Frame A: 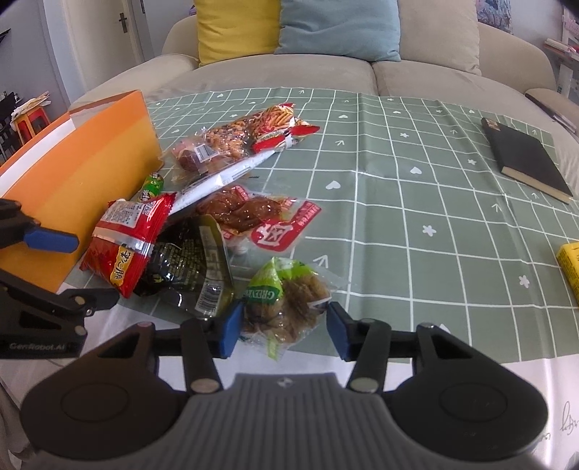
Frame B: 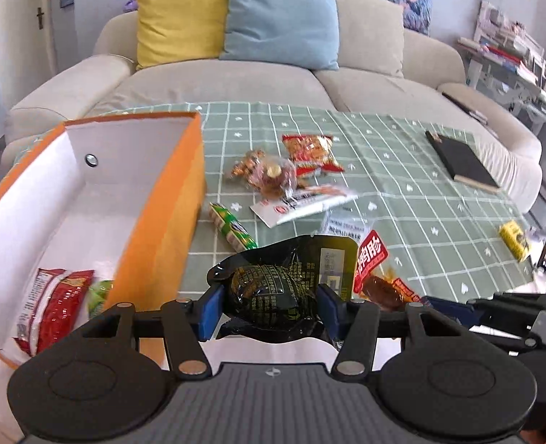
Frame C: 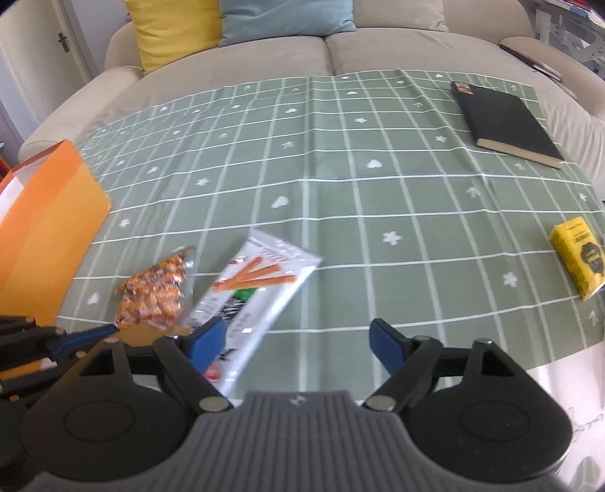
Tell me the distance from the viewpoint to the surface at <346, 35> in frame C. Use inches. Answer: 24.3 inches
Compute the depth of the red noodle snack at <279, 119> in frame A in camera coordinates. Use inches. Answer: 11.9 inches
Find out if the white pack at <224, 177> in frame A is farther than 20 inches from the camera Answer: no
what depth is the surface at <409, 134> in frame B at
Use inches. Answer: 22.6 inches
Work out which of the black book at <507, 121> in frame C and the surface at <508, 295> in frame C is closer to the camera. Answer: the surface at <508, 295> in frame C
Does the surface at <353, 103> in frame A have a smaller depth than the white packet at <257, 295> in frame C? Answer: no
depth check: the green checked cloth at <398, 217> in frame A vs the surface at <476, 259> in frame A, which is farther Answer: the green checked cloth at <398, 217> in frame A
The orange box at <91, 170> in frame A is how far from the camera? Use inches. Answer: 9.0 inches
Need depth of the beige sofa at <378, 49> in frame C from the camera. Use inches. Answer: 20.2 inches
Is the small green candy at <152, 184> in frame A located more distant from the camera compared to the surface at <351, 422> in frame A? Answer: yes
